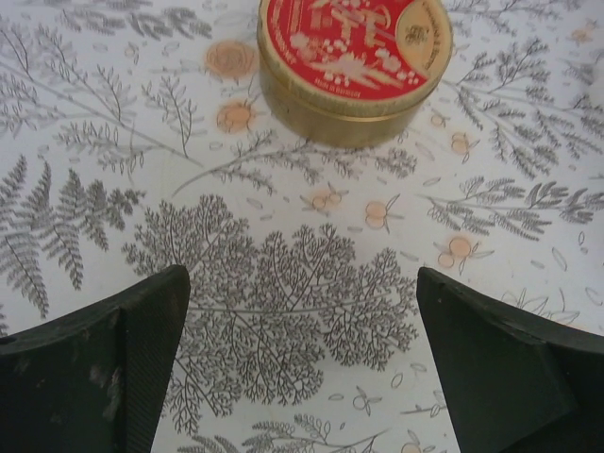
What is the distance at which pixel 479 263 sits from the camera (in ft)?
0.632

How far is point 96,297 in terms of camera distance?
170 millimetres

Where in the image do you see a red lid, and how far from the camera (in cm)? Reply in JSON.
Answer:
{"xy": [351, 58], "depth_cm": 17.7}

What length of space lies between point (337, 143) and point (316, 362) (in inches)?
4.45

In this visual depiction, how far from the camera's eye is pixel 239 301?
0.176 metres

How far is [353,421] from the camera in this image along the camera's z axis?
16.5cm

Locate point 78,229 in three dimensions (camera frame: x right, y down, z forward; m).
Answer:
(-0.107, 0.001, 0.179)

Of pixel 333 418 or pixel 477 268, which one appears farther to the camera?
pixel 477 268

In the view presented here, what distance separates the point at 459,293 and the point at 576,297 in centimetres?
12.4

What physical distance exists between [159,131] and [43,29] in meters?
0.096

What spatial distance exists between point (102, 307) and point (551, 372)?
0.104 meters

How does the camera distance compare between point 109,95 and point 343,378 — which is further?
point 109,95

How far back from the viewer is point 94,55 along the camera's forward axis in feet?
0.686

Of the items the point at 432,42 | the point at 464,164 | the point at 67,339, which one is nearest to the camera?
the point at 67,339

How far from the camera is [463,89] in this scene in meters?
0.226

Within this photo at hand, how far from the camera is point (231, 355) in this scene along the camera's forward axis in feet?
0.552

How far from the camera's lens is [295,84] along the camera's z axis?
0.170 metres

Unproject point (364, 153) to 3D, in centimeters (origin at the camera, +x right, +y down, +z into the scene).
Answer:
(3.7, -4.1, 20.6)
